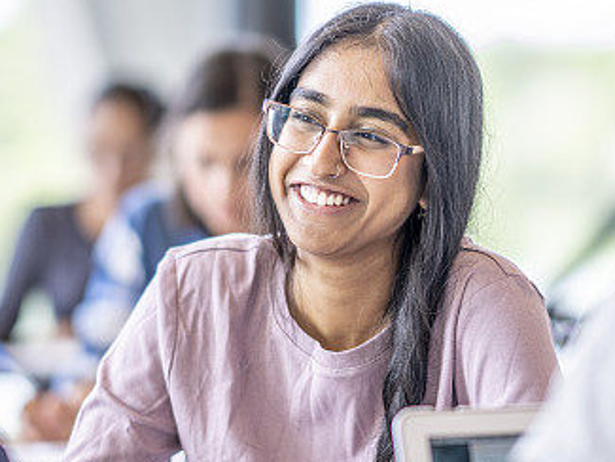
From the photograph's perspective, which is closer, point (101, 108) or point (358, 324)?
point (358, 324)

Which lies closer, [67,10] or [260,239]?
[260,239]

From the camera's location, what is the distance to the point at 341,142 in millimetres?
2003

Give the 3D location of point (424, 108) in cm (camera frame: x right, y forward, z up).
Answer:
(14, 201, 14)

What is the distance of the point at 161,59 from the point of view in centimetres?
688

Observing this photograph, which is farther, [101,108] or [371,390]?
[101,108]

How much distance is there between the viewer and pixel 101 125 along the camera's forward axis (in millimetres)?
5262

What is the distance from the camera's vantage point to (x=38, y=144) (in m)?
6.99

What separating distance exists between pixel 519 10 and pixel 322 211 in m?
3.43

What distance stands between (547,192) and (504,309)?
395cm

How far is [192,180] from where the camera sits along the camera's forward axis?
3.84 metres

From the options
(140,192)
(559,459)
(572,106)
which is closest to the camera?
(559,459)

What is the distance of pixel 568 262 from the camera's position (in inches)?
219

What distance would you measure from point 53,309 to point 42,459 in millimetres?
2271

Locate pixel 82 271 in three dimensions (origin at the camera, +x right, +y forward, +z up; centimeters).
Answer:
(-68, 514, -12)

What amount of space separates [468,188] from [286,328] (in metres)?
0.28

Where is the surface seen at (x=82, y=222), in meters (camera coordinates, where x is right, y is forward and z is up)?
(-0.69, 5.21, 0.03)

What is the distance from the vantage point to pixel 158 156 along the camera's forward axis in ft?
17.8

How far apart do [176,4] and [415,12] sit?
4895 mm

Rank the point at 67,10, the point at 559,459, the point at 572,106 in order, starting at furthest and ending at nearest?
the point at 67,10
the point at 572,106
the point at 559,459

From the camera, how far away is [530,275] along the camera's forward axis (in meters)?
2.02

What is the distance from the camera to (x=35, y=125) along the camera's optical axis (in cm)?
696

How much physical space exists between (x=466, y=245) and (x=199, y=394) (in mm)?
372
